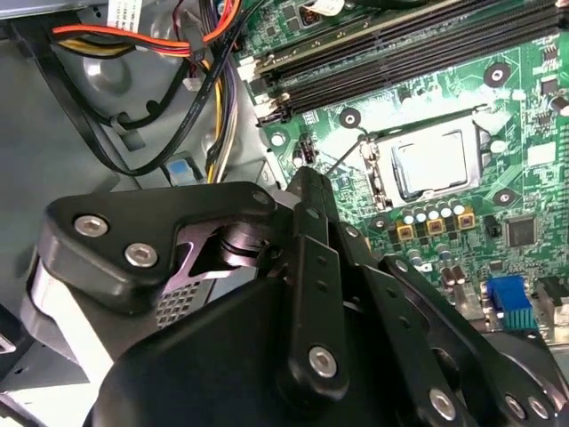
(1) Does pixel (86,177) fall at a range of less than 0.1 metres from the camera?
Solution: Nope
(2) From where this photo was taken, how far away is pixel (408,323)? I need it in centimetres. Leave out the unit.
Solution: 8.5
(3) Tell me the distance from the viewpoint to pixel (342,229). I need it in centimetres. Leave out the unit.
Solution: 12.6
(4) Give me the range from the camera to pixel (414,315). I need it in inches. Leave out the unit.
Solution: 3.5
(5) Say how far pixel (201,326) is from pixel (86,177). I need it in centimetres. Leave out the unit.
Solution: 18.5
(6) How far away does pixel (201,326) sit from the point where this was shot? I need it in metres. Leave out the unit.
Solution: 0.068
